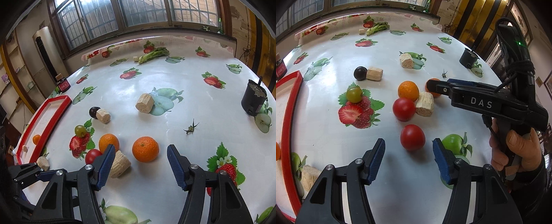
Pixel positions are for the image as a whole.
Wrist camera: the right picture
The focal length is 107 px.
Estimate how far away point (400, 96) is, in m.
0.163
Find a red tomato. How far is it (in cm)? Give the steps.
Location: (412, 137)
Edges: (408, 124), (416, 150)
Size in the image = √((416 − 408)² + (150 − 124)²) = 27 px
Actual size ≈ 3.3 cm
Distance = focal length × actual size / size in the image = 107 × 3.3 / 27 = 13.1 cm
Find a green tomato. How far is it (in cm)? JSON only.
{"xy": [354, 94], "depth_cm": 14.2}
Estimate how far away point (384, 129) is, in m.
0.144
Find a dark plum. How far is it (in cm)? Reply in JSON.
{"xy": [360, 73], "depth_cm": 16.7}
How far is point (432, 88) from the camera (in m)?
0.146
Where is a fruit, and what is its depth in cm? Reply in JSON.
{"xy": [425, 106], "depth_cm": 15.1}
